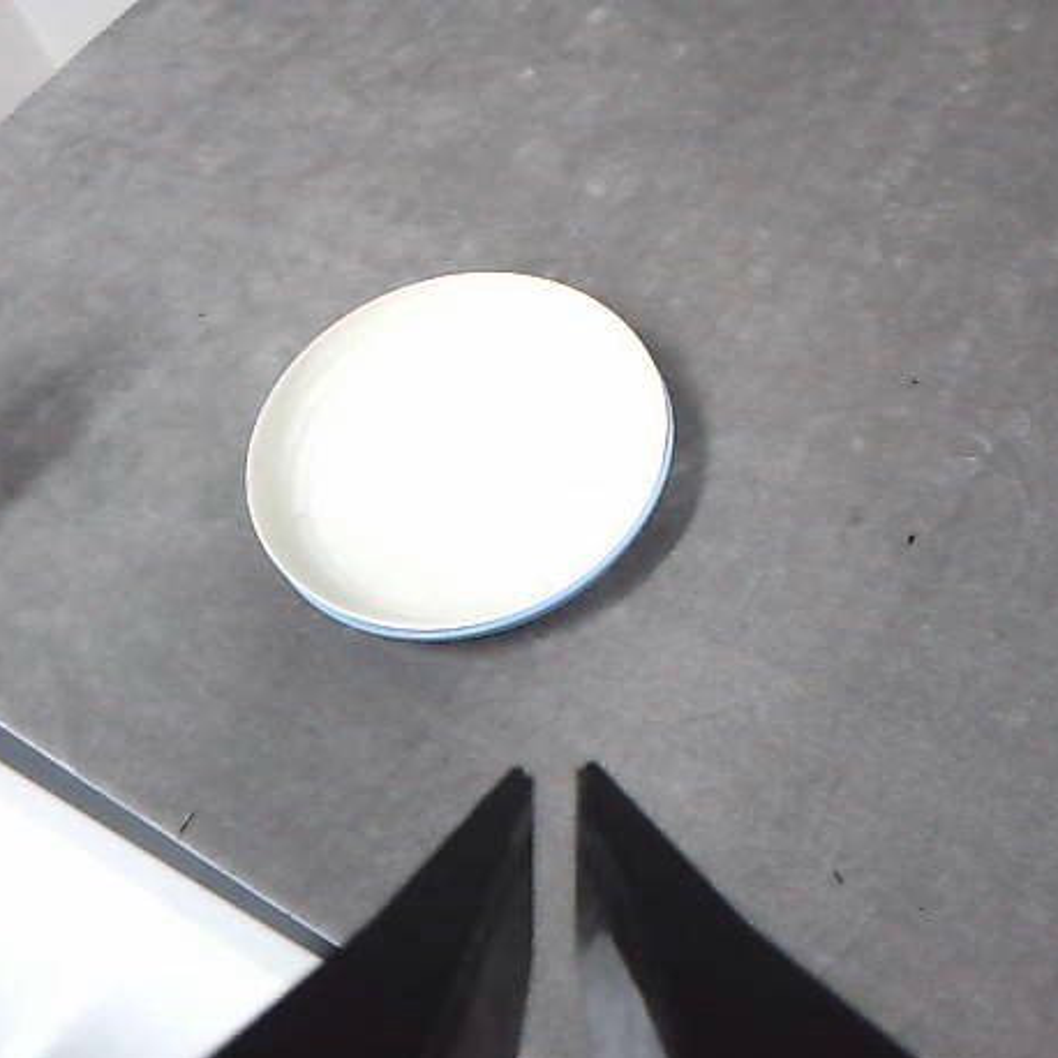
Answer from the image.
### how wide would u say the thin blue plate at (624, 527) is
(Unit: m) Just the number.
0.20

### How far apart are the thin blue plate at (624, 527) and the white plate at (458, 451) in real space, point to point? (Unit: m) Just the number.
0.11

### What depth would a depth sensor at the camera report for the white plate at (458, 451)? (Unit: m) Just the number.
0.51

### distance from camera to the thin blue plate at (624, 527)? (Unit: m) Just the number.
0.45

